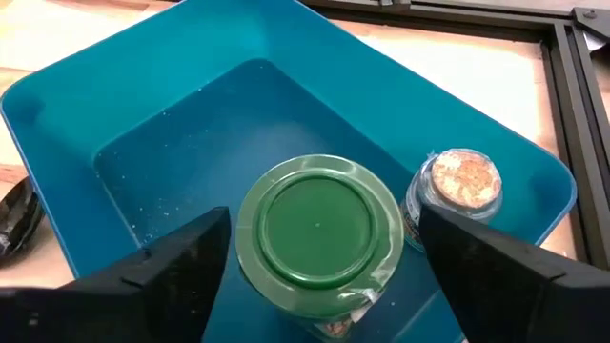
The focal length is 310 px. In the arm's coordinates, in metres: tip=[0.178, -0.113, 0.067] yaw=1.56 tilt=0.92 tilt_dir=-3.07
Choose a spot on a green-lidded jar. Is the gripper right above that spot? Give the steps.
Green-lidded jar: at (317, 233)
Where the gripper would land: (333, 223)
Gap right in the picture ~ -0.004 m
Gap up in the picture ~ -0.011 m
Picture right, in the arm's axes = (cos(yaw), sin(yaw)) = (cos(1.56), sin(1.56)) = (0.011, 1.000)
Picture up, in the arm's axes = (-sin(yaw), cos(yaw)) = (-1.000, 0.011)
Move = gap right * picture right + gap up * picture up = -0.004 * (0.011, 1.000) + (-0.011) * (-1.000, 0.011) = (0.011, -0.004) m
Goal = tip + move = (0.178, -0.113) + (0.011, -0.004) = (0.189, -0.117) m
Distance to move = sqrt(0.011**2 + (-0.004)**2) = 0.012 m
Lined up (within 0.02 m)? 0.012 < 0.02, so yes
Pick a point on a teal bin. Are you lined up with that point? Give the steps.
Teal bin: at (86, 86)
Where the gripper would land: (333, 223)
Gap right in the picture ~ -0.163 m
Gap up in the picture ~ 0.119 m
Picture right, in the arm's axes = (cos(yaw), sin(yaw)) = (cos(1.56), sin(1.56)) = (0.011, 1.000)
Picture up, in the arm's axes = (-sin(yaw), cos(yaw)) = (-1.000, 0.011)
Move = gap right * picture right + gap up * picture up = -0.163 * (0.011, 1.000) + 0.119 * (-1.000, 0.011) = (-0.121, -0.162) m
Goal = tip + move = (0.178, -0.113) + (-0.121, -0.162) = (0.057, -0.275) m
Distance to move = sqrt((-0.121)**2 + (-0.162)**2) = 0.202 m
Lined up (within 0.02 m)? 0.202 >= 0.02, so no
